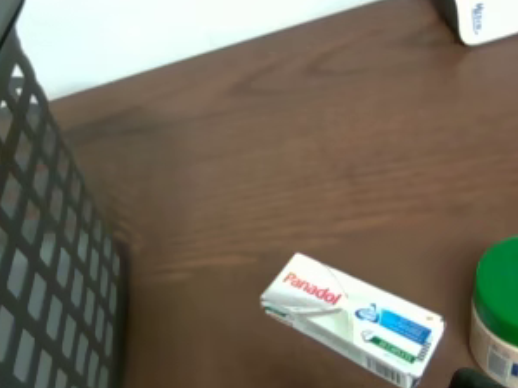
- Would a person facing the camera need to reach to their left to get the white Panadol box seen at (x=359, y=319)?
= yes
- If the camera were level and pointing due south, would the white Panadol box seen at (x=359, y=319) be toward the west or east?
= west
